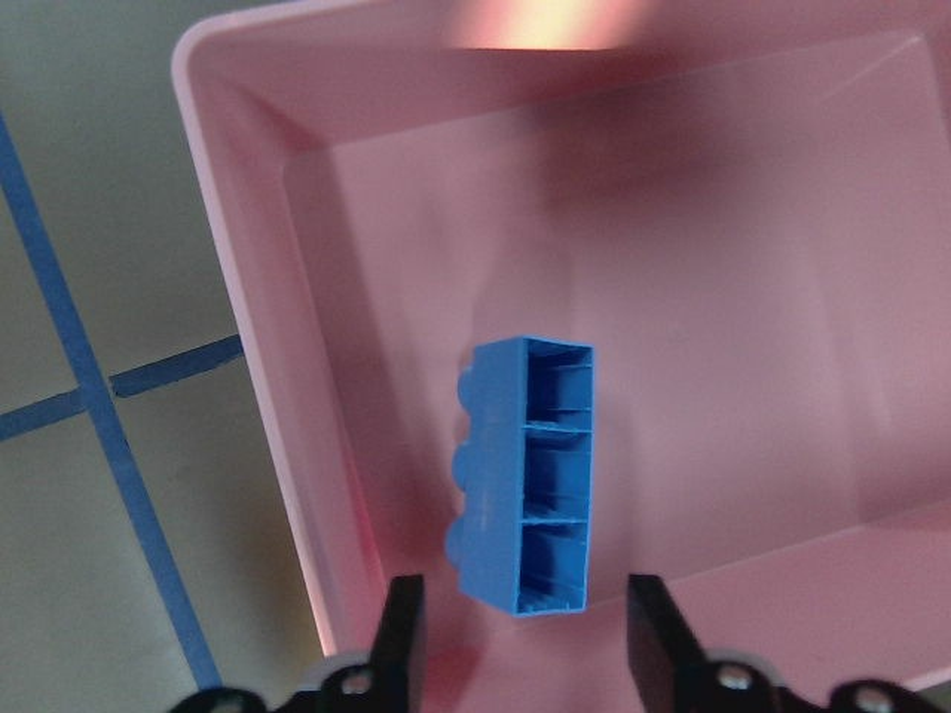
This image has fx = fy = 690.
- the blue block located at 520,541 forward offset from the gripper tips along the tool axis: 8.1 cm
